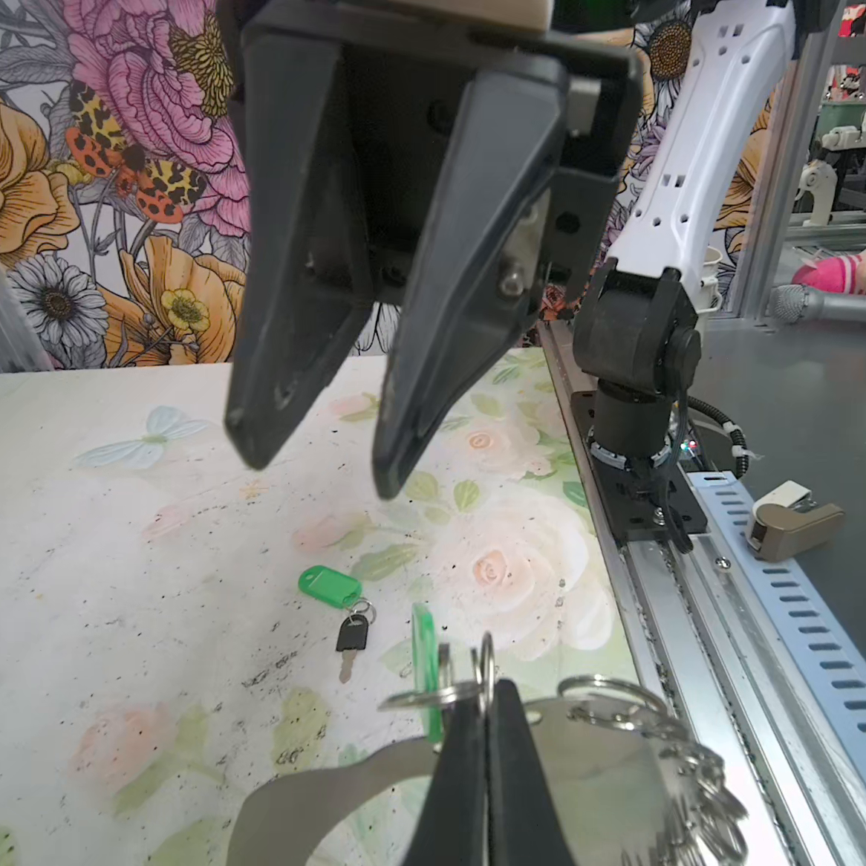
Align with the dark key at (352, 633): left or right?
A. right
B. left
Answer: B
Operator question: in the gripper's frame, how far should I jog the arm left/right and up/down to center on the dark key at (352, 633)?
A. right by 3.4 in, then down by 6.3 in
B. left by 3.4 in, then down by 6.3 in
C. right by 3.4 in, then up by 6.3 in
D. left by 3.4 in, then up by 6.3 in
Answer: B
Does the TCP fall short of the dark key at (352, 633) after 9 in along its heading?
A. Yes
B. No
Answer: B
